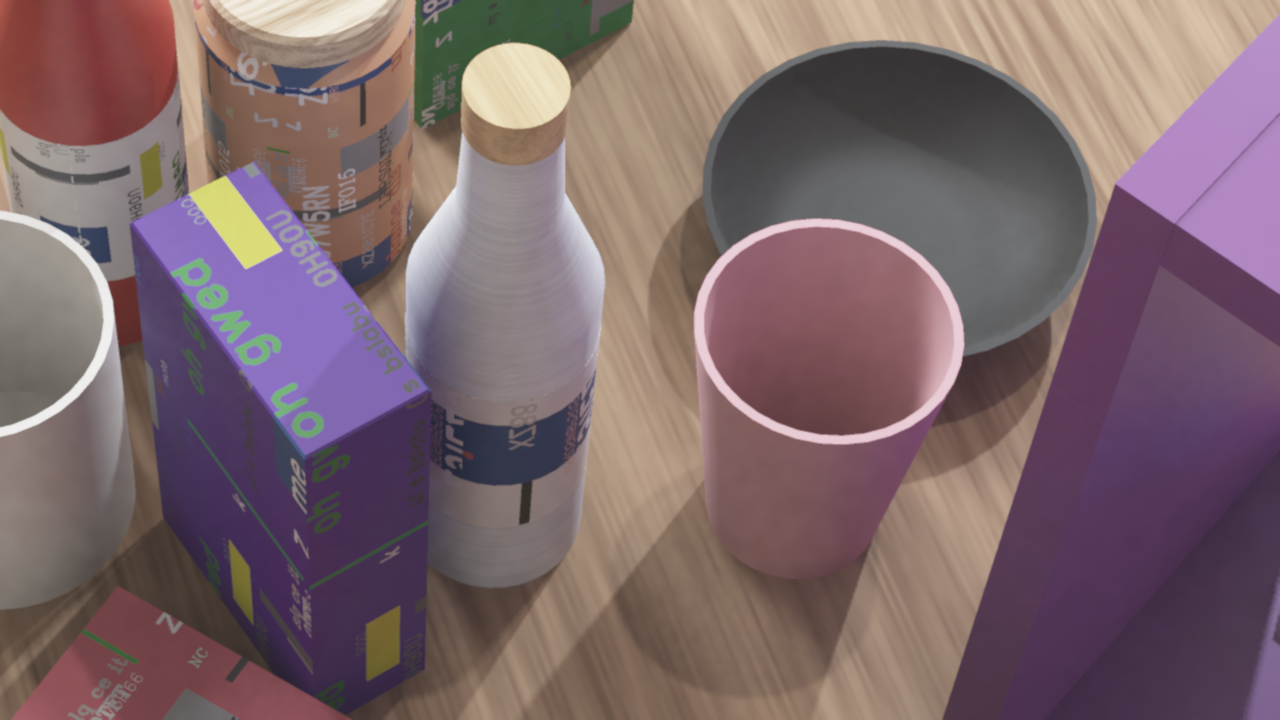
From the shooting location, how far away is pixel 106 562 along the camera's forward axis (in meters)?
1.05

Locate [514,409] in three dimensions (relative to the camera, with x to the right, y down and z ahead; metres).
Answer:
(-0.038, 0.015, 0.964)

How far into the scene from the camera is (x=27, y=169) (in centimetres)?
102.1

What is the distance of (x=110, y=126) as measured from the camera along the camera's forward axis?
997 millimetres

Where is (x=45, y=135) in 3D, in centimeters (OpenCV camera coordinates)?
(-18.7, -7.1, 100.0)

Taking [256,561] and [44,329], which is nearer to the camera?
[256,561]

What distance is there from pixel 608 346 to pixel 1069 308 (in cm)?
16.7

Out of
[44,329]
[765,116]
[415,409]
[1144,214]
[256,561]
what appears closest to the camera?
[1144,214]

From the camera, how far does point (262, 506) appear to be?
3.097 feet

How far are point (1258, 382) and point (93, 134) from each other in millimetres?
370

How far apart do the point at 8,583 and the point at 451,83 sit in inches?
9.88

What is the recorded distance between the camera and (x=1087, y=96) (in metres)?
1.19

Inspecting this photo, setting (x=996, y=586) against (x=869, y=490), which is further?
(x=869, y=490)

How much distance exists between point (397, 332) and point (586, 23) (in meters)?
0.15

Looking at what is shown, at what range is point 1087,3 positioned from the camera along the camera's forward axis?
1214 mm

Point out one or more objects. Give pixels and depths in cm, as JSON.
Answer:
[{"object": "bowl", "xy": [914, 173], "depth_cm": 115.8}, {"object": "bottle", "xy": [506, 330], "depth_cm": 93.4}]

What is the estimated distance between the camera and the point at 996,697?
37.23 inches

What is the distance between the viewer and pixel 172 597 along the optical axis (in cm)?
104.6
